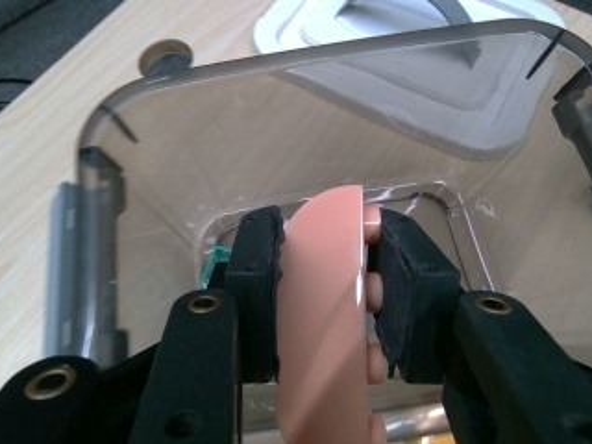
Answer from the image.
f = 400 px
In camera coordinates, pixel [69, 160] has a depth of 0.324 m.
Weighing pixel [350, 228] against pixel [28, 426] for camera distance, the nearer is pixel [28, 426].
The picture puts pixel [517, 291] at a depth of 0.274 m.
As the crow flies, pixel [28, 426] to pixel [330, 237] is 0.066 m.
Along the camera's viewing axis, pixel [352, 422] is 0.082 m out.
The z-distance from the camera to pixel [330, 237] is 0.096 m.
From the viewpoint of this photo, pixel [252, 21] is 0.371 m away.
